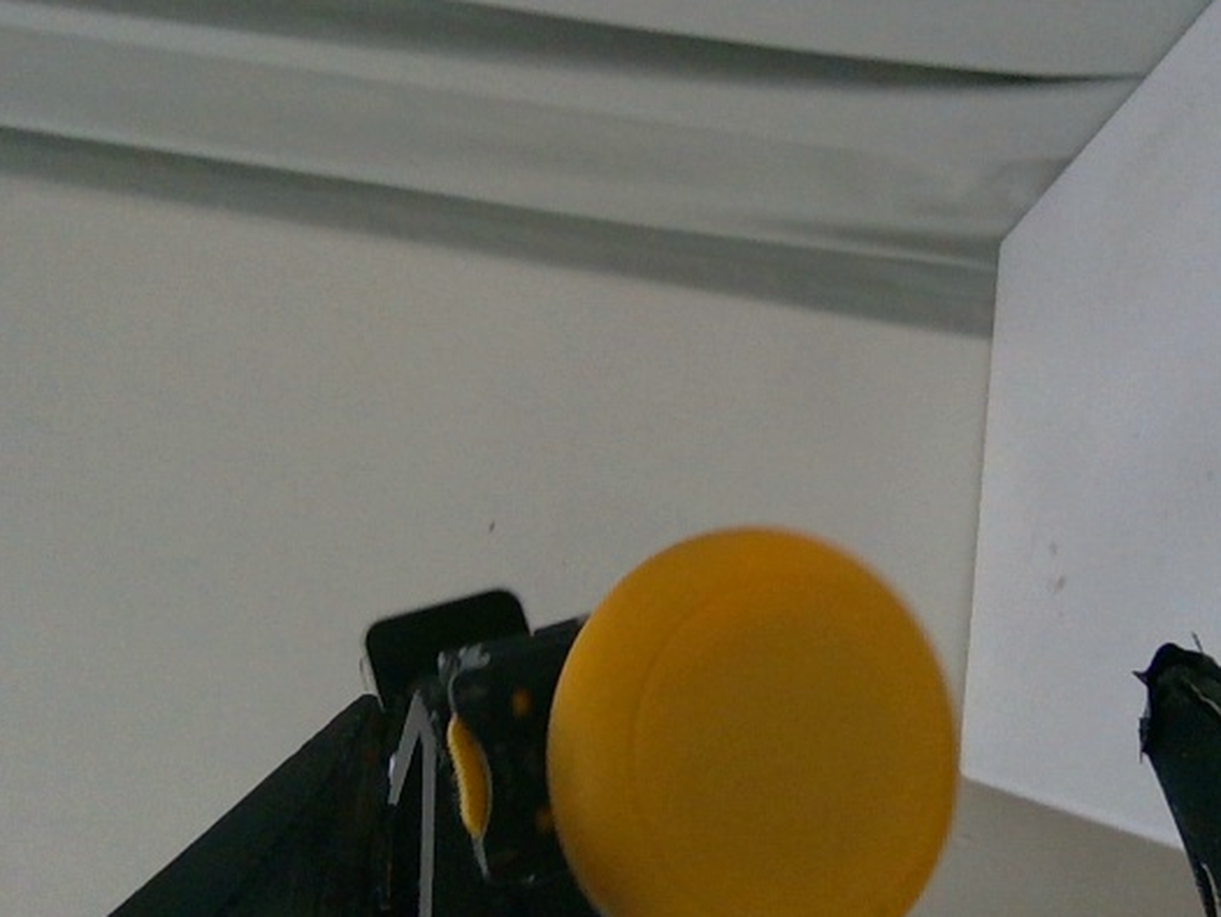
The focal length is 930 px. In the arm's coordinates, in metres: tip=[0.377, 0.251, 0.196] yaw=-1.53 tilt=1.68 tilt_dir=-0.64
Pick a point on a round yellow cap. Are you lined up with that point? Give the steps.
Round yellow cap: pixel (748, 746)
Spot straight below the gripper: (728, 698)
Gap right in the image ≈ -0.003 m
Gap up in the image ≈ -0.020 m
Image right, in the arm's axes = (cos(yaw), sin(yaw)) = (cos(-1.53), sin(-1.53)) = (0.041, -0.999)
Image up, in the arm's axes = (-sin(yaw), cos(yaw)) = (0.999, 0.041)
Move = gap right * image right + gap up * image up = -0.003 * (0.041, -0.999) + (-0.020) * (0.999, 0.041) = (-0.020, 0.002) m
New position = tip + move = (0.377, 0.251) + (-0.020, 0.002) = (0.357, 0.253) m
Distance to move = sqrt((-0.020)^2 + 0.002^2) = 0.02010 m
Lined up (within 0.02 m)? 0.02010 >= 0.02, so no
